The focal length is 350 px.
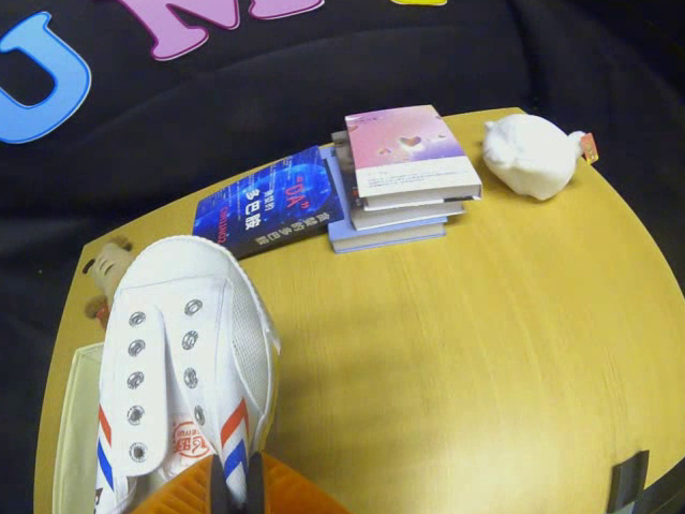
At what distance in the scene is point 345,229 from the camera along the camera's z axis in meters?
0.507

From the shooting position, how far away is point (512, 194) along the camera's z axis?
1.709ft

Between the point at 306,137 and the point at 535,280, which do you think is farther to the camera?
the point at 306,137

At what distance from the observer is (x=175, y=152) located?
0.715m

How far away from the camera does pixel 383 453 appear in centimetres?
32.6

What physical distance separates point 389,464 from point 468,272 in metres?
0.288

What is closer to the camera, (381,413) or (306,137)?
(381,413)

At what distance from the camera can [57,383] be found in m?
0.509

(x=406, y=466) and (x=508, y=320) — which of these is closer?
(x=406, y=466)

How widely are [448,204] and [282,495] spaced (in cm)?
44.6

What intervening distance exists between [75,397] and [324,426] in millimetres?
292

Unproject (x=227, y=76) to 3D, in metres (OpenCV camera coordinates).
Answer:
(-0.195, -0.437, 0.612)

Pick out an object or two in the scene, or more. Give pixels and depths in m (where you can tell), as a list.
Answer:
- white plush toy [531, 155]
- white canvas shoe [184, 346]: 0.130 m
- cream-white storage box [76, 434]: 0.246 m
- blue book [269, 201]: 0.553 m
- wooden table [466, 369]: 0.370 m

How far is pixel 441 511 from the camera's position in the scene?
26.3 cm

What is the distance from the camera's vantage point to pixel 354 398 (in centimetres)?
37.9

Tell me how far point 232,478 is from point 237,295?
88mm

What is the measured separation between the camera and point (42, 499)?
0.319m

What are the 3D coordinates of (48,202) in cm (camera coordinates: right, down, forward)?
(-73.7, -21.1, 68.1)
